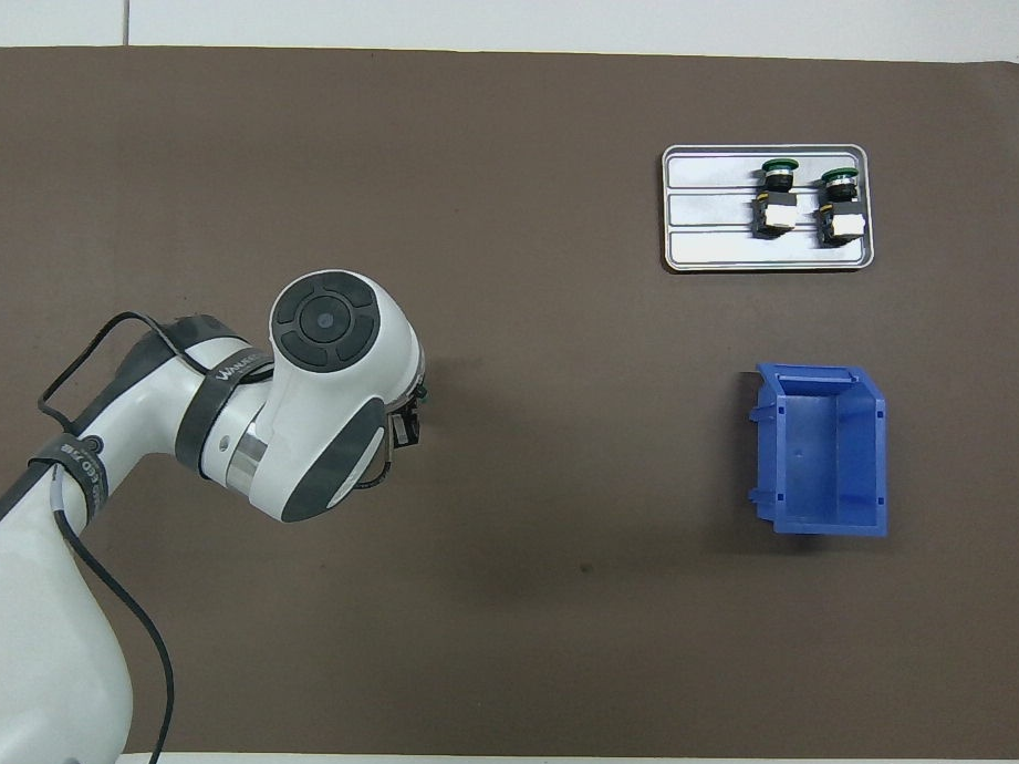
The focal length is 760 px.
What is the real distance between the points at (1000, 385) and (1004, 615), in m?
0.25
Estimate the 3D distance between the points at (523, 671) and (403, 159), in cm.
59.2
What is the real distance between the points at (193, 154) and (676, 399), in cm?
62.1
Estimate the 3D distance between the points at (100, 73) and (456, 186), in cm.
43.5
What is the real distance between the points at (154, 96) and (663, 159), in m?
0.59
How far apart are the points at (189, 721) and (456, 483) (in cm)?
38.5
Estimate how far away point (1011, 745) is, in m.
0.82
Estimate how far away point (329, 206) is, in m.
0.87
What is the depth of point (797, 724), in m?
0.82
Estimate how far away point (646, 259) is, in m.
0.87
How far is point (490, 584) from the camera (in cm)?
83.8
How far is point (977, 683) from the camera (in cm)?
82.7
